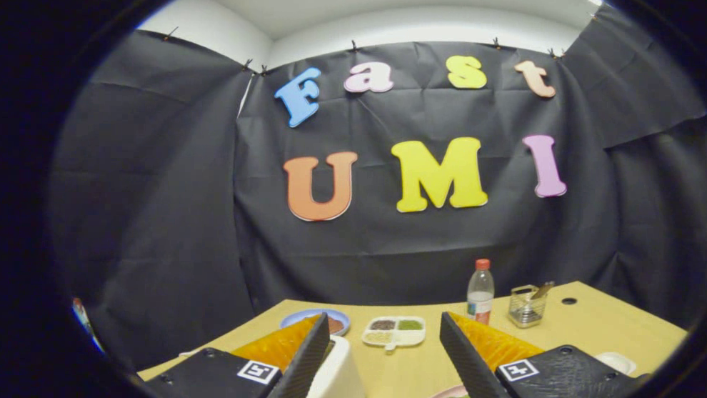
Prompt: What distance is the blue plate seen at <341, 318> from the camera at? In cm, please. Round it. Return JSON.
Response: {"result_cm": 59}

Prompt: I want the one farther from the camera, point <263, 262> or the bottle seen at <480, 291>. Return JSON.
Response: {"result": "point <263, 262>"}

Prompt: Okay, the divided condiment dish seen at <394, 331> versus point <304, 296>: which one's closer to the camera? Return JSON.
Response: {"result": "divided condiment dish seen at <394, 331>"}

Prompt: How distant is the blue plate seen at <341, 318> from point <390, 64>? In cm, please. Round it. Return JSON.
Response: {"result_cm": 126}

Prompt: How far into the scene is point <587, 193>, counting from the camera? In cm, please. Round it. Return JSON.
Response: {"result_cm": 62}

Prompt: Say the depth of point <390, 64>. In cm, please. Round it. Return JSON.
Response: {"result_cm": 97}

